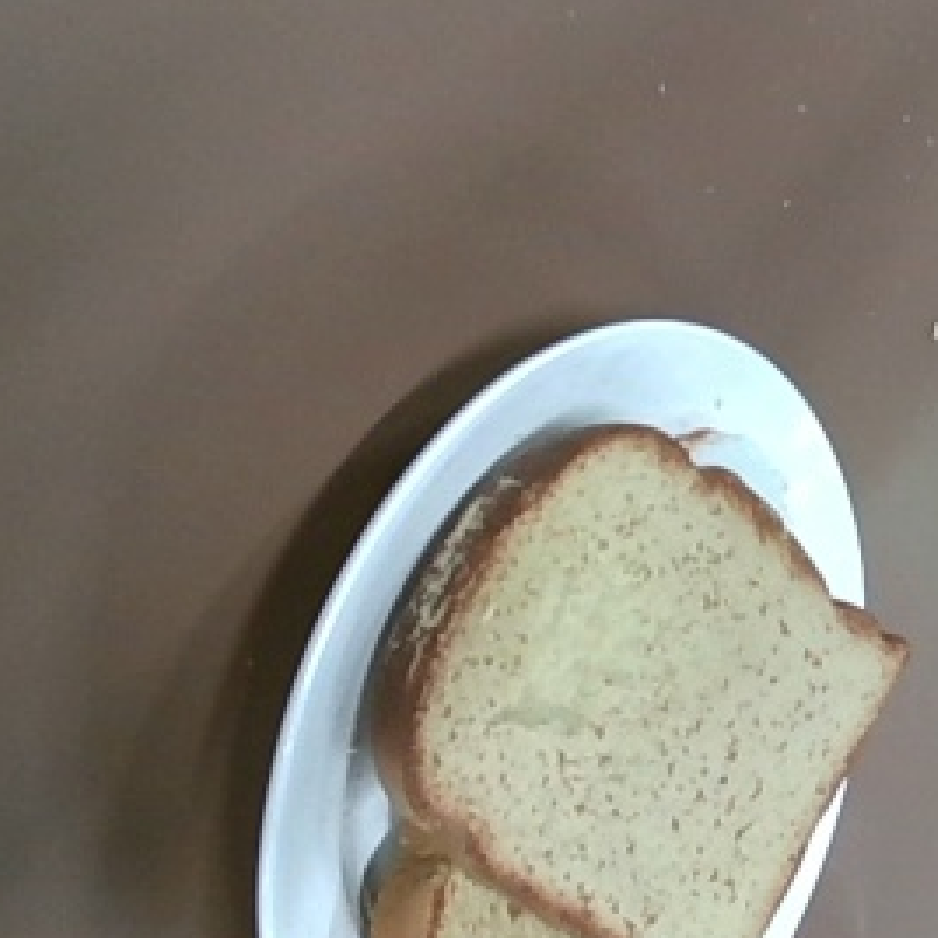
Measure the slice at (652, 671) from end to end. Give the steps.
Actual size ≈ 10.9 cm
Edges: (508, 891), (762, 505)
Size in pixels = √((762 − 508)² + (891 − 505)²) = 462 px
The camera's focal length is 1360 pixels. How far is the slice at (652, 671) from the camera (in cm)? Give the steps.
Depth = focal length × actual size / size in pixels = 1360 × 10.9 / 462 = 32.1 cm
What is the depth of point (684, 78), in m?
0.382
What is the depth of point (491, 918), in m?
0.322
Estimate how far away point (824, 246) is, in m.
0.451
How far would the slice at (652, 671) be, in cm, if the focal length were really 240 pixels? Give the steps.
Depth = focal length × actual size / size in pixels = 240 × 10.9 / 462 = 5.7 cm
